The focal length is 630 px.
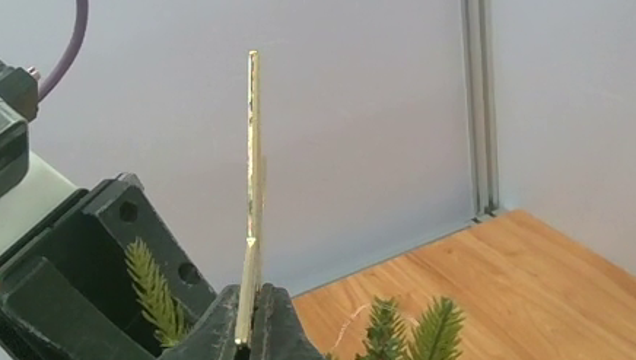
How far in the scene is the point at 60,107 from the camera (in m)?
0.77

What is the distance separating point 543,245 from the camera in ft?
3.05

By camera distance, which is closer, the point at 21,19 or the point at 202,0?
the point at 21,19

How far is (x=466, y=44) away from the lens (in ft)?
3.17

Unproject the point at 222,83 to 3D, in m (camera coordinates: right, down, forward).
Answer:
(-0.130, -0.128, 0.846)

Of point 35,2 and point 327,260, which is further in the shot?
point 327,260

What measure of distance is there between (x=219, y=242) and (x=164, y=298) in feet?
2.34

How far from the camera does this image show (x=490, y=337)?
777 mm

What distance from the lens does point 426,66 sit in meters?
0.96

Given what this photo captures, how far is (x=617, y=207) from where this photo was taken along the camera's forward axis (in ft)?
2.72

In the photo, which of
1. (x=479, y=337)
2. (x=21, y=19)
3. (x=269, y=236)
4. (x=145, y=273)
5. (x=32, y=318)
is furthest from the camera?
(x=269, y=236)

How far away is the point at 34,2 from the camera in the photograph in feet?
2.37

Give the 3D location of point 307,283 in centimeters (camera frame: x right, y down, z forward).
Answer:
(-2.0, 17.0, 101.5)

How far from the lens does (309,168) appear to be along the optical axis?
37.14 inches

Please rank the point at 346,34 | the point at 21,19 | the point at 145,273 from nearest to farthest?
the point at 145,273
the point at 21,19
the point at 346,34

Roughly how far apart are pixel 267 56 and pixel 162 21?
0.485 feet

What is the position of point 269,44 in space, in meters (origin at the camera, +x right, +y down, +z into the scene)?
(-0.068, -0.180, 0.853)

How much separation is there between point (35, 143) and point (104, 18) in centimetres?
18.0

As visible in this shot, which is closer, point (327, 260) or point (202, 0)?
point (202, 0)

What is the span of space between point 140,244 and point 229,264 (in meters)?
0.73

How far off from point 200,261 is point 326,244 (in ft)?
0.67

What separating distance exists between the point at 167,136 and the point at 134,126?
0.04 metres

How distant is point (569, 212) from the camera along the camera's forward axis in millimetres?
920
